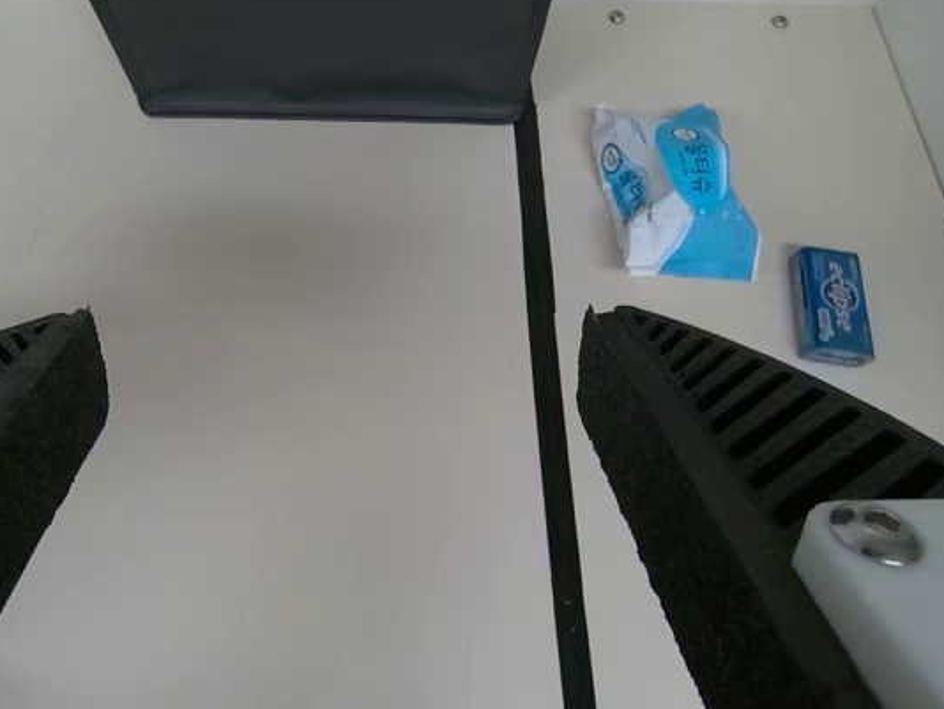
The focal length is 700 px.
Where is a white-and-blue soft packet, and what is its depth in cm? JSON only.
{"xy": [683, 223], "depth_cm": 44.5}
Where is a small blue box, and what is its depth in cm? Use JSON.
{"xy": [828, 294], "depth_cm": 45.9}
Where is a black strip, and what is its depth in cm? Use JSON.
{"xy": [573, 646], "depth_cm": 38.4}
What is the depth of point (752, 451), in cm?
8.1
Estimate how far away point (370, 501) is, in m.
0.41
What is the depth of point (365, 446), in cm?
42.8
